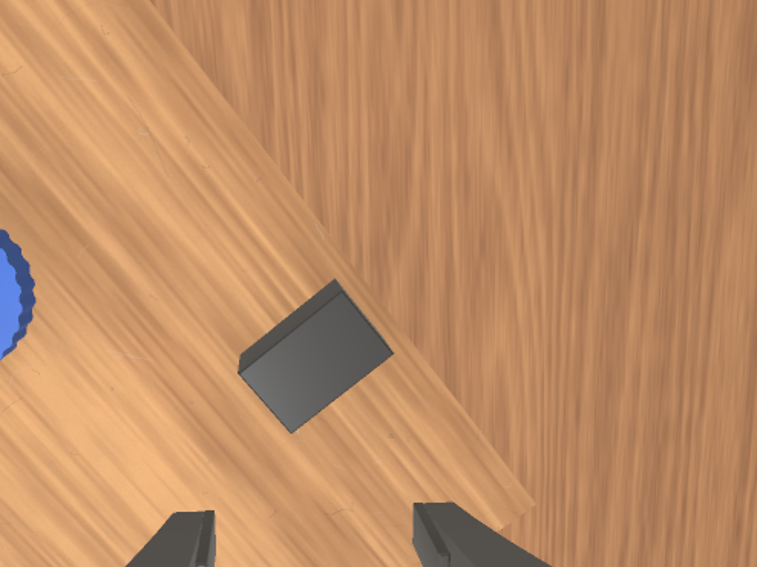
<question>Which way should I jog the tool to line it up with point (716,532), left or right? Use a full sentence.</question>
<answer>To grasp point (716,532), the jaws have to slide right.</answer>
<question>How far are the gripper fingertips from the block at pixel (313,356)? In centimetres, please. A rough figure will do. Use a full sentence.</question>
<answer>Measured at the fingertips, my distance to the block at pixel (313,356) is 9 centimetres.</answer>
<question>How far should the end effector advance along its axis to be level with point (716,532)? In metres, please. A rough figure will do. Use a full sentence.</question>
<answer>The forward distance from the fingertips along the gripper's axis to point (716,532) is 0.12 metres.</answer>
